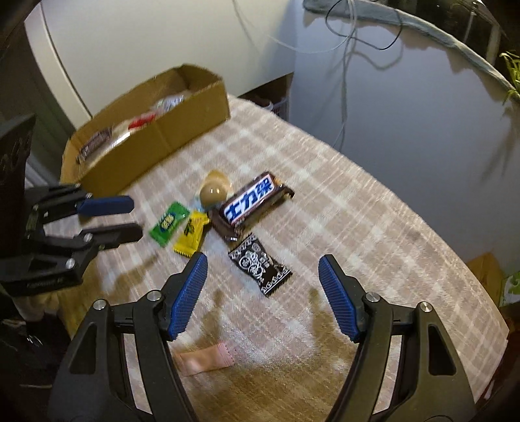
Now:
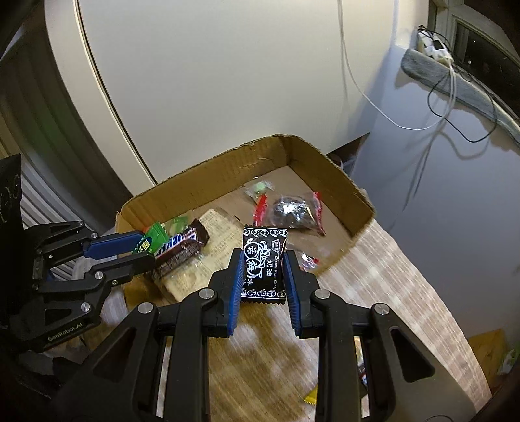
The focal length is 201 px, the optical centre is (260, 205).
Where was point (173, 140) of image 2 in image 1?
[107, 92]
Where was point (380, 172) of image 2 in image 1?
[312, 106]
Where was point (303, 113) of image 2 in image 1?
[208, 57]
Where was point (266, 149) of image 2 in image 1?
[167, 79]
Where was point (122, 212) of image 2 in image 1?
[71, 139]
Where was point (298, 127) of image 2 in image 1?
hidden
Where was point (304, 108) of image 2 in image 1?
[208, 54]
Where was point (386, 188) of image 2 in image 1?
[321, 119]
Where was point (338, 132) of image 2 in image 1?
[253, 72]
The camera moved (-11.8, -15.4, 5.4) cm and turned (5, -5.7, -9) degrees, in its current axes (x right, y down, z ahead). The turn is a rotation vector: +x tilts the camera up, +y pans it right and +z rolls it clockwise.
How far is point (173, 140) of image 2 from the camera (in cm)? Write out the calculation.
In image 1: (107, 92)
Lens distortion: too large to triangulate
Depth ~ 25.9 cm
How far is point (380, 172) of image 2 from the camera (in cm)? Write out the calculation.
In image 1: (312, 106)
Lens distortion: too large to triangulate
Depth ~ 61.8 cm
